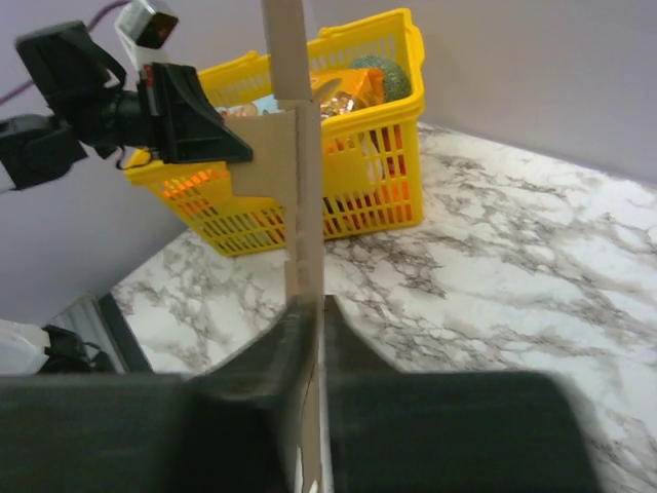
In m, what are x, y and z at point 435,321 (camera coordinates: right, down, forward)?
(0.141, 0.099, 0.542)

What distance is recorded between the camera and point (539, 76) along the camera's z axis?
610 mm

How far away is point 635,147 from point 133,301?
0.877 m

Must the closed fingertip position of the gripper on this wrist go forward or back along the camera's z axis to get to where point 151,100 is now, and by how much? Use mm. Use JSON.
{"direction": "forward", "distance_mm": 250}

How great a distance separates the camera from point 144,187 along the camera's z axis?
809mm

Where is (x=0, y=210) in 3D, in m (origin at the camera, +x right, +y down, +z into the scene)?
(-0.564, -0.066, 0.679)

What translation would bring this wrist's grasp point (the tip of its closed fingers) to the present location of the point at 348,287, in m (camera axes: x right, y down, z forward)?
(0.033, 0.040, 0.481)

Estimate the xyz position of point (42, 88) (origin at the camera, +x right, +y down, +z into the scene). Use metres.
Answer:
(-0.273, -0.151, 0.376)

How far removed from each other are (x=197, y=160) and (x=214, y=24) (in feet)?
1.598

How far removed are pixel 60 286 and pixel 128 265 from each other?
0.130 metres

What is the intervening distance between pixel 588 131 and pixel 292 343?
683 mm

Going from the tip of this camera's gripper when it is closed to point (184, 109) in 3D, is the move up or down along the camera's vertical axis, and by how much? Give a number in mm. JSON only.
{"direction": "up", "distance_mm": 162}

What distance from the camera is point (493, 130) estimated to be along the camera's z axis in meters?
0.743

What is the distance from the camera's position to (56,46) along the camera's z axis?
362 millimetres

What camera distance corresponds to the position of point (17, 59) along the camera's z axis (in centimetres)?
61.3

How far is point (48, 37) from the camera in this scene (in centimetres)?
35.6

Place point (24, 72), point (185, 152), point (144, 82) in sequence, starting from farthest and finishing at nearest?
point (24, 72) → point (185, 152) → point (144, 82)

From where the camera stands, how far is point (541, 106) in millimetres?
639

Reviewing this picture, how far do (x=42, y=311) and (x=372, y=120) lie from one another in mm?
751

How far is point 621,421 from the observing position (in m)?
0.403

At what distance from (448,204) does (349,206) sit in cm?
17.4

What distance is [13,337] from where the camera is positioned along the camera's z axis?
0.491 m

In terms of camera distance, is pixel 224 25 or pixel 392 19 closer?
pixel 392 19

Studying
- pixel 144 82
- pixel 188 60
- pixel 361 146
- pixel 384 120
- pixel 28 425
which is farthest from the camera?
pixel 188 60

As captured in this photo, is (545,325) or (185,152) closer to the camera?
(185,152)

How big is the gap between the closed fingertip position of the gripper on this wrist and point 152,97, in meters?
0.348
